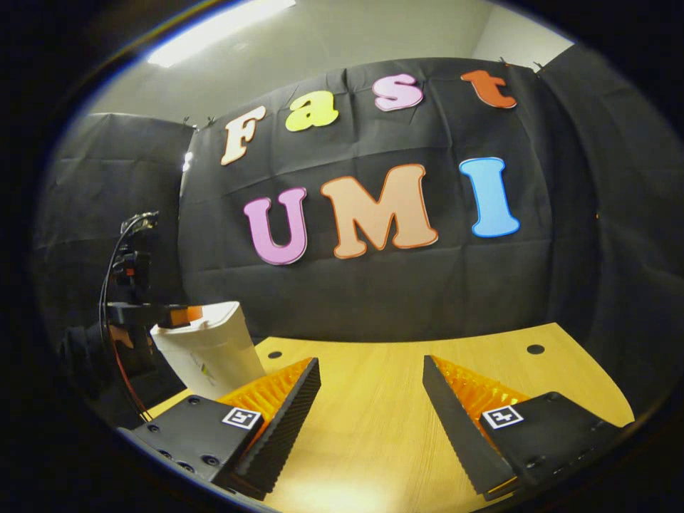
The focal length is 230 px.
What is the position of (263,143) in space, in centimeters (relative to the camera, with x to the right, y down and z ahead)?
(-37.4, -59.8, 93.5)

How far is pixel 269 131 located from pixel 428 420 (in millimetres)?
1313

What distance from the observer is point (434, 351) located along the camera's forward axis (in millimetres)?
642

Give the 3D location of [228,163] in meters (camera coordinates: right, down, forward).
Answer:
(-0.590, -0.547, 1.016)

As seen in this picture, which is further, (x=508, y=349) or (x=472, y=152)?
(x=472, y=152)

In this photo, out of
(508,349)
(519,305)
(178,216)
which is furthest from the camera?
(178,216)

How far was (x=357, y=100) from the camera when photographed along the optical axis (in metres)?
0.78

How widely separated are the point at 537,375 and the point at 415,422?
349 mm

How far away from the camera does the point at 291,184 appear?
2.890 ft

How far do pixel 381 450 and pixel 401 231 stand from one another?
696 mm

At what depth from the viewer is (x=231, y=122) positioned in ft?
3.42

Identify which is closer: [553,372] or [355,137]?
[553,372]

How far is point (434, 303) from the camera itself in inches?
28.80

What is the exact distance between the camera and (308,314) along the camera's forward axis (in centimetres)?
89.9

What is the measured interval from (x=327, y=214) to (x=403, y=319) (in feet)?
1.65

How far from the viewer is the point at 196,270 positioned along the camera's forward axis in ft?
3.64

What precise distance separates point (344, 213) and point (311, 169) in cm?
25.2

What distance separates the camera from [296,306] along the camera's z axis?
914 mm

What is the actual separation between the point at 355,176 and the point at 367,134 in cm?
20.2

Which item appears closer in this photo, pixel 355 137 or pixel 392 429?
pixel 392 429

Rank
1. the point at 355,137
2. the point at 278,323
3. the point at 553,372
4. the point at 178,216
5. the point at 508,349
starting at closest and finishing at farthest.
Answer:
the point at 553,372
the point at 508,349
the point at 355,137
the point at 278,323
the point at 178,216

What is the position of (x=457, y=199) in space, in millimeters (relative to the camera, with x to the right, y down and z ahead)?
(363, -218, 676)

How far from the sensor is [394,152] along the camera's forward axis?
73.6cm
